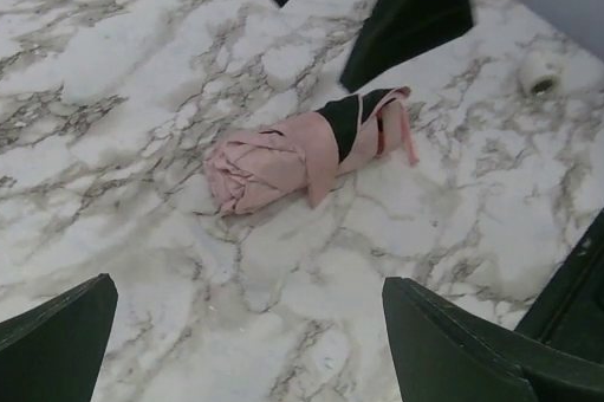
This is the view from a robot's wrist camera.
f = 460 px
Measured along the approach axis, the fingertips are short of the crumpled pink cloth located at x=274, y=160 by 180 millimeters.
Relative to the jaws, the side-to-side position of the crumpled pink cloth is 9 millimeters right.
